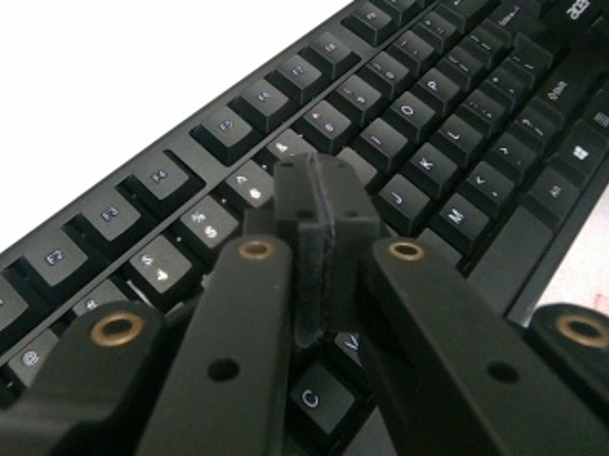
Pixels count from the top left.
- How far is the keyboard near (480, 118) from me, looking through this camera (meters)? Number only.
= 0.156
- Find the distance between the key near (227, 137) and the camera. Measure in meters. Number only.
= 0.137
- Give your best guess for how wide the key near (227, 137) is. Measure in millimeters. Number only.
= 17
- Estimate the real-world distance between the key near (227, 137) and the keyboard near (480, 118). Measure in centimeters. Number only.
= 9.6
